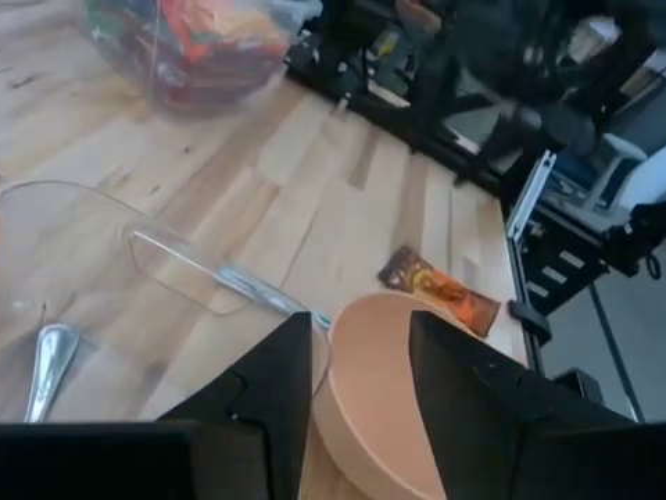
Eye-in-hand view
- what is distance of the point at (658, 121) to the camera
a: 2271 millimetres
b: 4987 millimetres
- a
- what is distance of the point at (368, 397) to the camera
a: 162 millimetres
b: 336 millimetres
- b
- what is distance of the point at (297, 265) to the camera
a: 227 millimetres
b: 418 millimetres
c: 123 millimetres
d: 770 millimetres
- b
